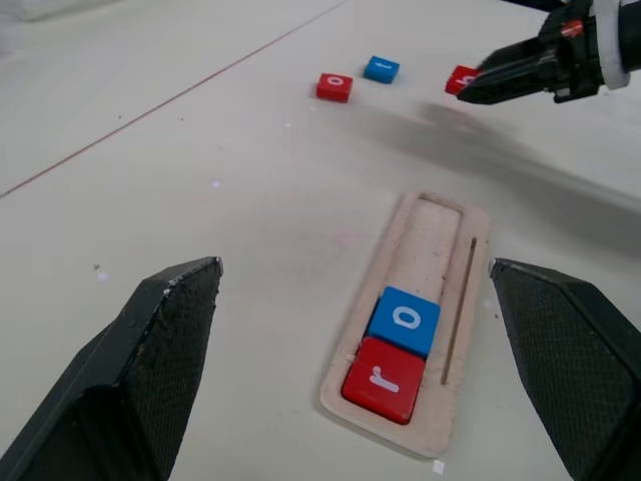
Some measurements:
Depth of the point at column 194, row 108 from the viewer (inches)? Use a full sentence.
From the viewpoint of this photo, the point at column 194, row 108 is 12.6in away.
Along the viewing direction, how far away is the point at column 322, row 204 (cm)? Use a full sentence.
The point at column 322, row 204 is at a depth of 26.2cm.
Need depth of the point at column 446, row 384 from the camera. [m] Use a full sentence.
The estimated depth of the point at column 446, row 384 from the camera is 0.187m.
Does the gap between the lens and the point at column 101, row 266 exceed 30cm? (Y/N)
N
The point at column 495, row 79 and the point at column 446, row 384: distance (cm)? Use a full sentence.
The vector from the point at column 495, row 79 to the point at column 446, row 384 has a length of 23.4cm.
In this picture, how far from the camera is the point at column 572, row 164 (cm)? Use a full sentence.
From the viewpoint of this photo, the point at column 572, row 164 is 33.0cm away.
